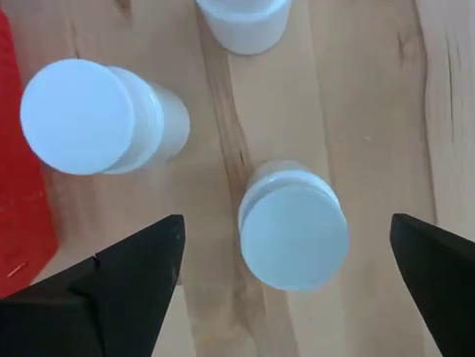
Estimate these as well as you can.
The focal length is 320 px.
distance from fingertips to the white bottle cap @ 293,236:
0.5 cm
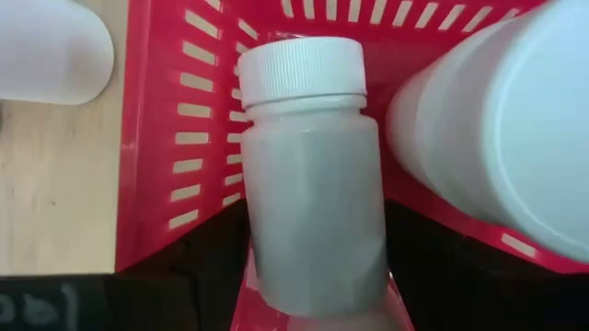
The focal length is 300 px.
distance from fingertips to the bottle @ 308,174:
3.7 cm
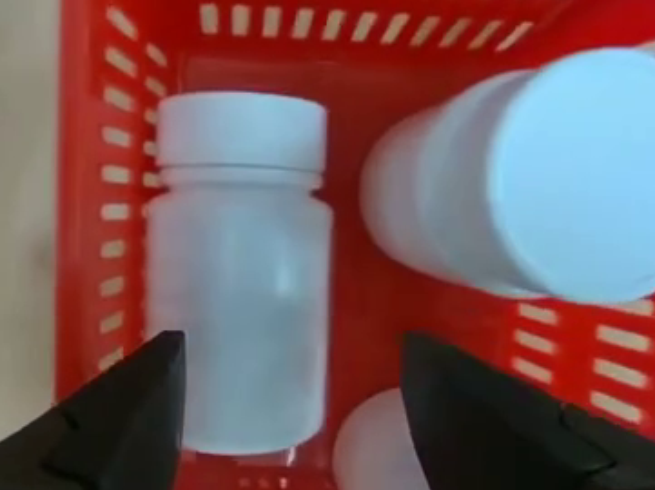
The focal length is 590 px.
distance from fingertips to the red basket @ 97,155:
5.2 cm
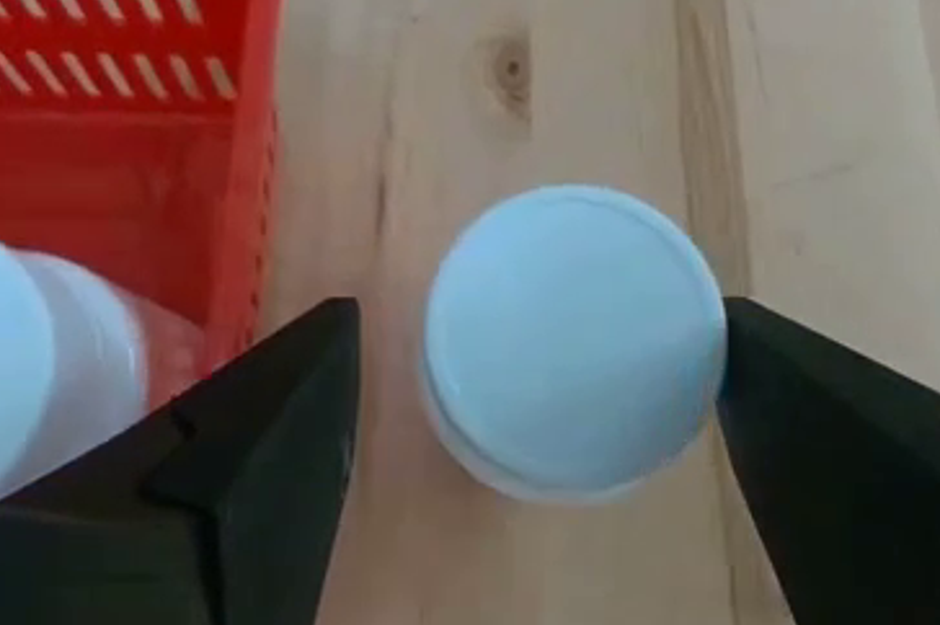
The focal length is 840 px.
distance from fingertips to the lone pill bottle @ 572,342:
1.2 cm
